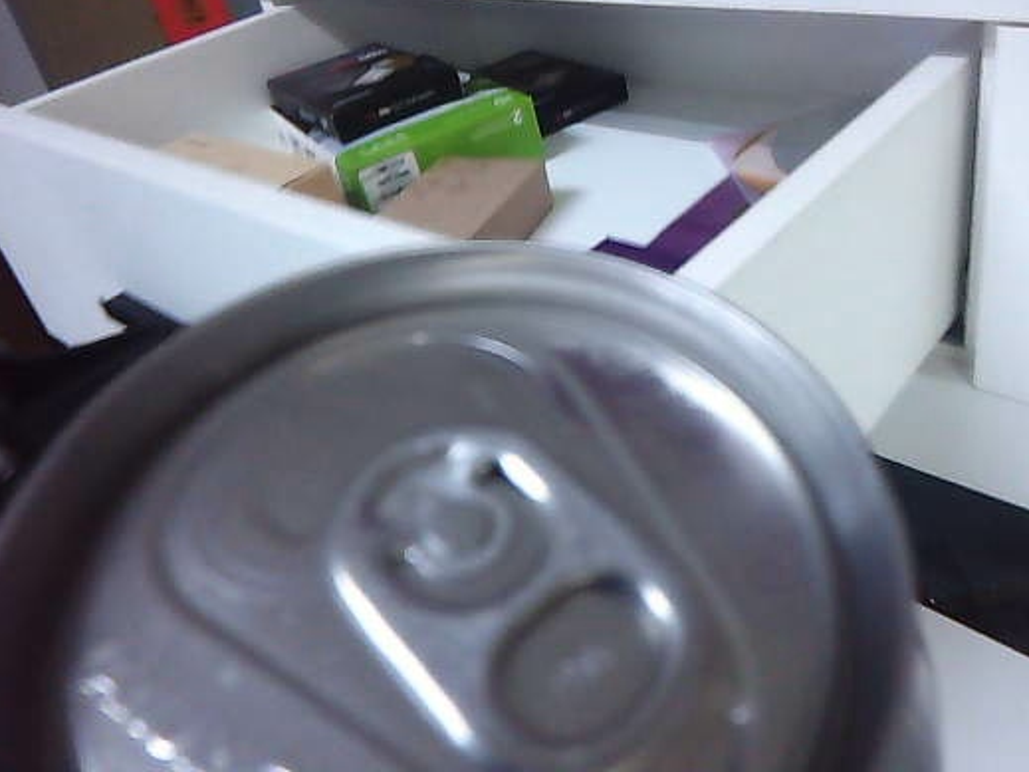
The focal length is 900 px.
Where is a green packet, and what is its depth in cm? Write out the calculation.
Location: (492, 122)
Opposite edges: (339, 180), (533, 116)
Span in pixels = √((533 - 339)² + (180 - 116)²) = 204 px
Physical span ≈ 13.6 cm
Depth = focal length × physical span / span in pixels = 900 × 13.6 / 204 = 60.0 cm
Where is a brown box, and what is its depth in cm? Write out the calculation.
Location: (474, 197)
Opposite edges: (395, 198), (550, 198)
Span in pixels = 550 - 395 = 155 px
Physical span ≈ 9.7 cm
Depth = focal length × physical span / span in pixels = 900 × 9.7 / 155 = 56.3 cm
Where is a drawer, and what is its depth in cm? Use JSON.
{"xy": [849, 257], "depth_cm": 35.8}
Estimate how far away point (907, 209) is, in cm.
39.2
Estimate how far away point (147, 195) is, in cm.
39.1
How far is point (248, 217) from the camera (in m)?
0.338
